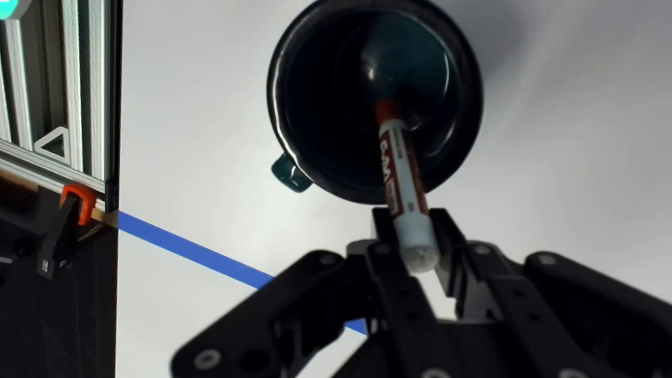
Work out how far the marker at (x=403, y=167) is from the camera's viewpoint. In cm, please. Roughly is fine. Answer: Approx. 18 cm.
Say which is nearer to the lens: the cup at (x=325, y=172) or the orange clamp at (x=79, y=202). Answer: The cup.
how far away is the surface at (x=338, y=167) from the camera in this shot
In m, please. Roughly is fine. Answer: Approx. 0.21 m.
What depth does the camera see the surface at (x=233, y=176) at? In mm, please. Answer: Approx. 330 mm.
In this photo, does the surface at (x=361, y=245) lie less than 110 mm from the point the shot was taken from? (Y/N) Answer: N.
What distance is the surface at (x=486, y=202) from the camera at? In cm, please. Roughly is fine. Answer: Approx. 28 cm.
